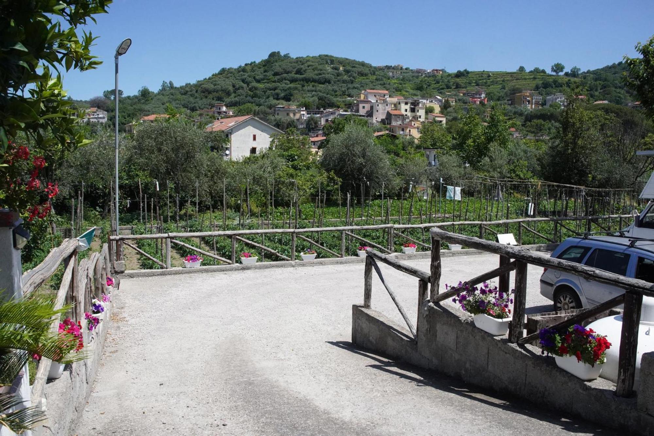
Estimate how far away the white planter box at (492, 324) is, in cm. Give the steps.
Opposite edges: (473, 320), (509, 325)
Physical size ~ 37.0 cm
Size in pixels = sqrt((509 - 473)**2 + (325 - 320)**2) = 36 px
Focal length ~ 550 px
Distance from the camera = focal length * physical size / size in pixels = 550 * 37.0 / 36 = 565.3 cm
